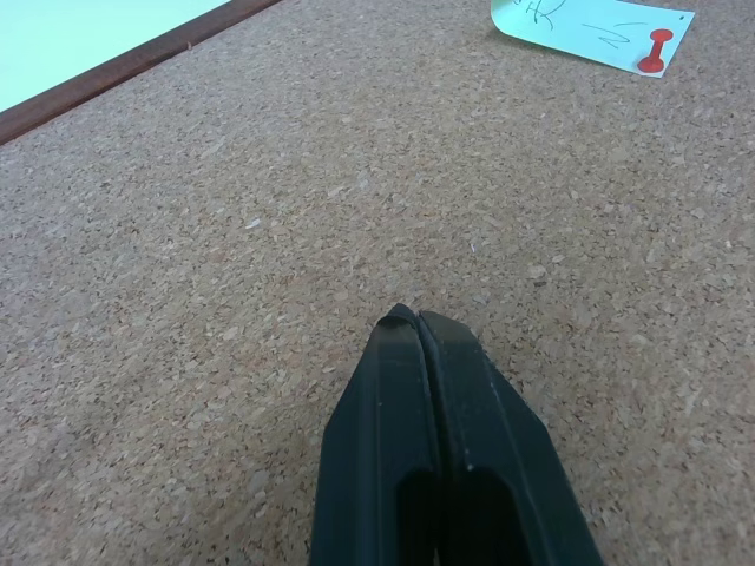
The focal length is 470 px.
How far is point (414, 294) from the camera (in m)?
0.114
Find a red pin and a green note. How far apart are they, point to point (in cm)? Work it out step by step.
Red pin: at (656, 50), depth ≈ 17.1 cm
Green note: at (591, 26), depth ≈ 18.5 cm
Difference in the image plane ≈ 2.4 cm
Depth difference = 18.5 - 17.1 = 1.4 cm
Total distance = √(difference in the image plane² + depth difference²) = √(2.4² + 1.4²) = 2.8 cm
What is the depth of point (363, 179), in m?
0.141
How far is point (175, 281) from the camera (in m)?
0.123
